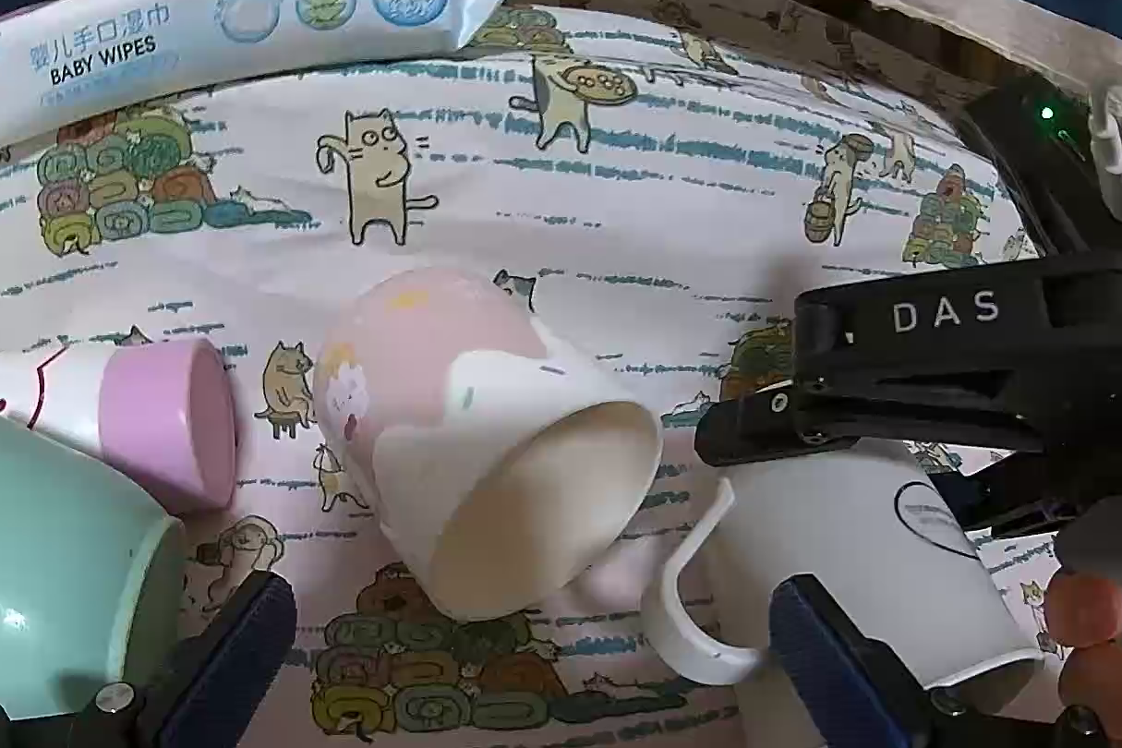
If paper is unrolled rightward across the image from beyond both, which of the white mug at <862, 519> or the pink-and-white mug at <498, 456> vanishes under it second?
The white mug.
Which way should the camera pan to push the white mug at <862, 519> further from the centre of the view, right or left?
Left.
